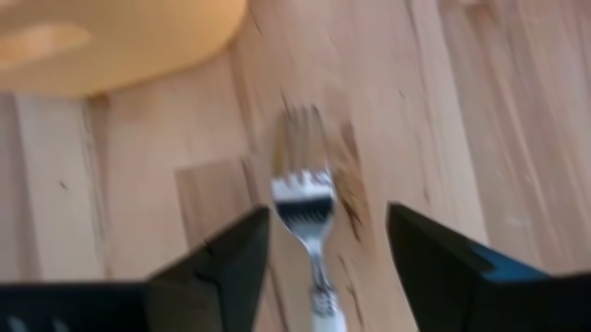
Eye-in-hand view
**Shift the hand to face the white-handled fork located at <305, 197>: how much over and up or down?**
Left by 0.009 m and up by 0.005 m.

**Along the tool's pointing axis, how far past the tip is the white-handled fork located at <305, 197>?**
~0.007 m.

